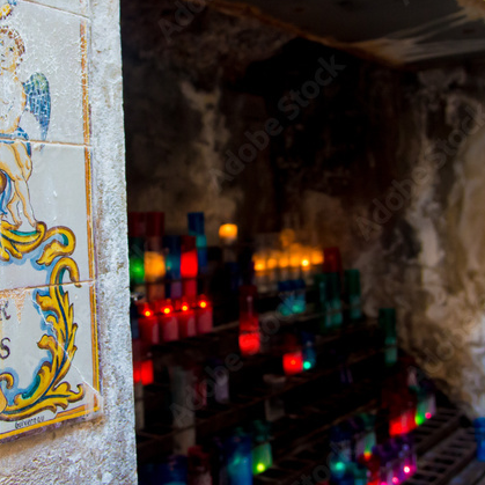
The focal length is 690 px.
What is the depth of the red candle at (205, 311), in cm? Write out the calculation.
Opposite edges: (203, 294), (204, 333)
Actual size ≈ 15.2 cm
Size in pixels = √((204 − 203)² + (333 − 294)²) = 39 px
Depth = focal length × actual size ÷ size in pixels = 690 × 15.2 ÷ 39 = 268.9 cm
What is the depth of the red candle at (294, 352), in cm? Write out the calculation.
Opposite edges: (292, 334), (293, 374)
Actual size ≈ 16.7 cm
Size in pixels = √((293 − 292)² + (374 − 334)²) = 40 px
Depth = focal length × actual size ÷ size in pixels = 690 × 16.7 ÷ 40 = 288.1 cm
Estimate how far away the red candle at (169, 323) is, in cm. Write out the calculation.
Opposite edges: (164, 299), (171, 341)
Actual size ≈ 15.7 cm
Size in pixels = √((171 − 164)² + (341 − 299)²) = 43 px
Depth = focal length × actual size ÷ size in pixels = 690 × 15.7 ÷ 43 = 251.9 cm
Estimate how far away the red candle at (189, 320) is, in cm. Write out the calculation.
Opposite edges: (186, 297), (188, 337)
Actual size ≈ 14.9 cm
Size in pixels = √((188 − 186)² + (337 − 297)²) = 40 px
Depth = focal length × actual size ÷ size in pixels = 690 × 14.9 ÷ 40 = 257.0 cm
